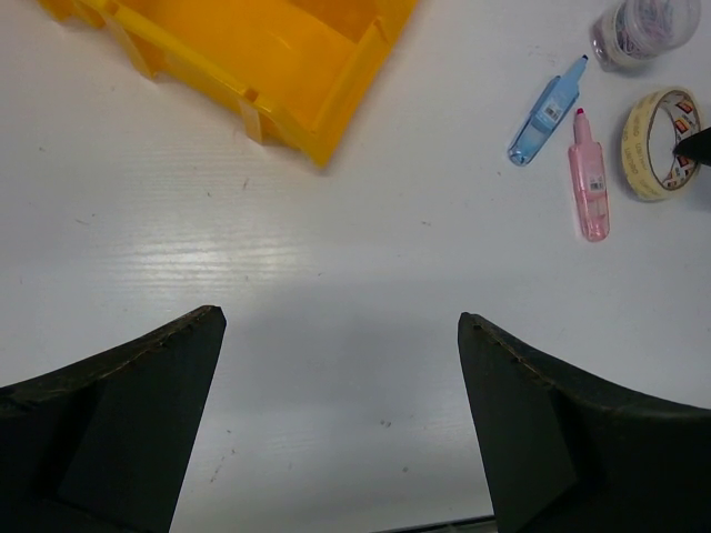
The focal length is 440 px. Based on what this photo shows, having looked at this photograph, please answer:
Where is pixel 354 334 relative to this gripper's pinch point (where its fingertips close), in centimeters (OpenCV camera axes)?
(0.6, 3.3, 18.8)

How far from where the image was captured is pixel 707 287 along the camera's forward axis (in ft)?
1.294

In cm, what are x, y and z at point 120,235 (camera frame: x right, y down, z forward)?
(-16.8, -2.5, 30.9)

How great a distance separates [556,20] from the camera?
376 mm

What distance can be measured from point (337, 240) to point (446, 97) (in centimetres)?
14.9

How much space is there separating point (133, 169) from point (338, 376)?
0.702ft

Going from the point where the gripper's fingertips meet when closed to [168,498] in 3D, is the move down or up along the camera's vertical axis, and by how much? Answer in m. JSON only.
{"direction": "down", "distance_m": 0.042}

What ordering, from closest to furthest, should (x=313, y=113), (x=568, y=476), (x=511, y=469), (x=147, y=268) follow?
(x=568, y=476), (x=511, y=469), (x=147, y=268), (x=313, y=113)

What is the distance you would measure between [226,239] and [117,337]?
10.3 centimetres

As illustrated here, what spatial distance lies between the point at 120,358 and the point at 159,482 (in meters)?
0.033

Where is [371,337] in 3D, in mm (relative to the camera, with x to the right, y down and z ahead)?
(12, 52, 339)

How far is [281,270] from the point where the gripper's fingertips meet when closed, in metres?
0.187

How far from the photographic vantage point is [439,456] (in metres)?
0.346

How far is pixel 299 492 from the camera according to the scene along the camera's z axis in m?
0.326

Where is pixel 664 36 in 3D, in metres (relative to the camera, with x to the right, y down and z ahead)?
(0.246, -0.187, 0.344)

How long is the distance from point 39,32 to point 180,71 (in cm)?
10.8

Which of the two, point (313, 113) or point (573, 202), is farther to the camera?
point (573, 202)

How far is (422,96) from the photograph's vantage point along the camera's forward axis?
1.155 ft

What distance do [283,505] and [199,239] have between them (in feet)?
0.683

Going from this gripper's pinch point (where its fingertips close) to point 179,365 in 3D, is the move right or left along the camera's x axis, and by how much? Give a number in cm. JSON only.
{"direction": "left", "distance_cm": 4.1}

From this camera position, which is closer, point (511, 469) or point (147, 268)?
point (511, 469)

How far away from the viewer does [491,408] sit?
11.2 centimetres

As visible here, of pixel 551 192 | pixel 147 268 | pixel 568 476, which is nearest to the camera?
pixel 568 476

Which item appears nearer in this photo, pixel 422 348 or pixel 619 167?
pixel 422 348

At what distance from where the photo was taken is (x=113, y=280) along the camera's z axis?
1.010ft

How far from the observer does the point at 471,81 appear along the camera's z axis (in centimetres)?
36.0

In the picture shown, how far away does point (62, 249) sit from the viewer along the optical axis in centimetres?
30.3
